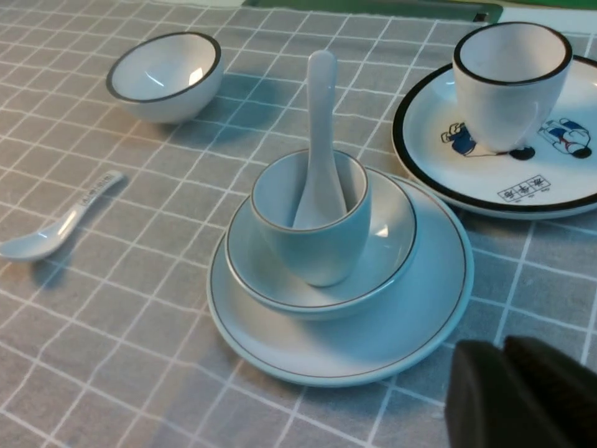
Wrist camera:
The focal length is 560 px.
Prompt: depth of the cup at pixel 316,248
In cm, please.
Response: The cup at pixel 316,248 sits about 32.9 centimetres away.

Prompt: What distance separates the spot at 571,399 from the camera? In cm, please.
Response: It's 9.3 centimetres away.

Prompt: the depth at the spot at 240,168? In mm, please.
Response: Looks like 497 millimetres.

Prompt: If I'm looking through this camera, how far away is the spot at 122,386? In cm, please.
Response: 37.6 centimetres.

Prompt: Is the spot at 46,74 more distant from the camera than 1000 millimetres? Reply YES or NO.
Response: NO.

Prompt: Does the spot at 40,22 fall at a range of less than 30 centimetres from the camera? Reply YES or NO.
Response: NO.

